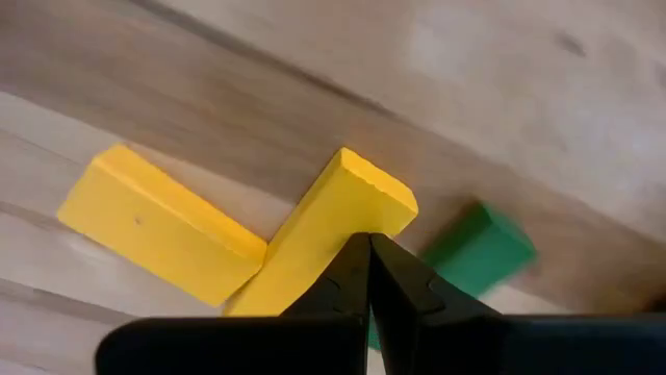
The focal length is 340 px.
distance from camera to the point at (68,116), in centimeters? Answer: 9.8 cm.
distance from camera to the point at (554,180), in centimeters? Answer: 10.8 cm.
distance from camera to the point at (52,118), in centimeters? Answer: 9.8 cm.
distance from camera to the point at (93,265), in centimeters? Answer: 12.7 cm.
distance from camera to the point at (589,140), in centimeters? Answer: 10.1 cm.
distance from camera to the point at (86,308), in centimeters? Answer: 13.9 cm.
